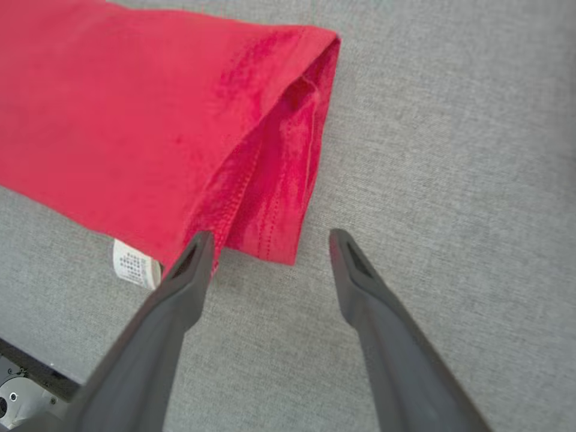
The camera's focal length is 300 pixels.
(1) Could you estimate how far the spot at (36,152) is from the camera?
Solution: Depth: 151 millimeters.
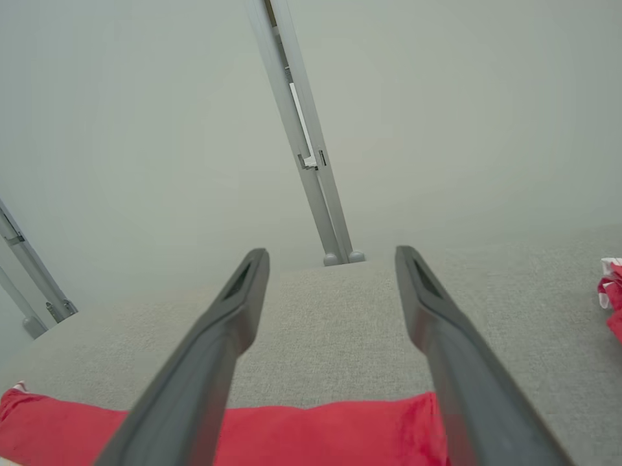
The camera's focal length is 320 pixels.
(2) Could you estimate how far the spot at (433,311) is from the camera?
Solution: Depth: 82 millimeters.
